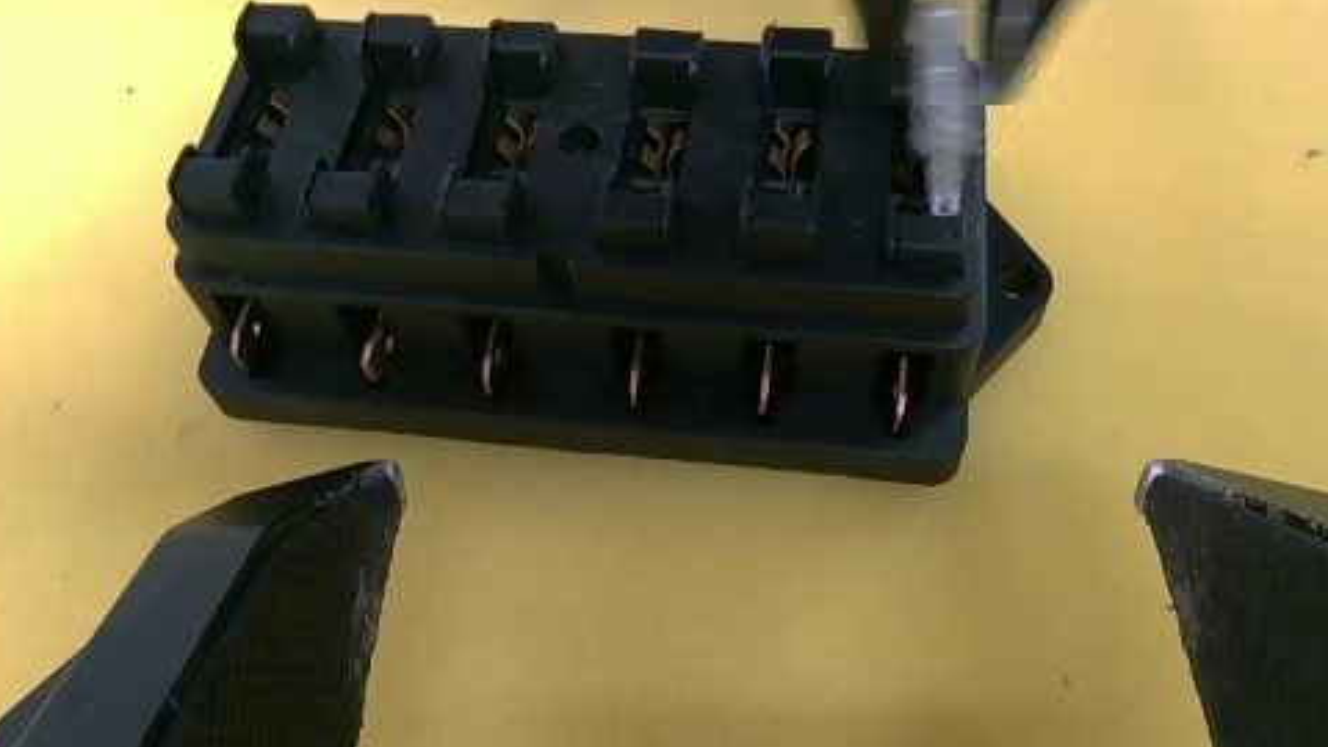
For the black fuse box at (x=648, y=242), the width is 2 inches.
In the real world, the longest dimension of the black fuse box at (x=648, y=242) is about 4 inches.
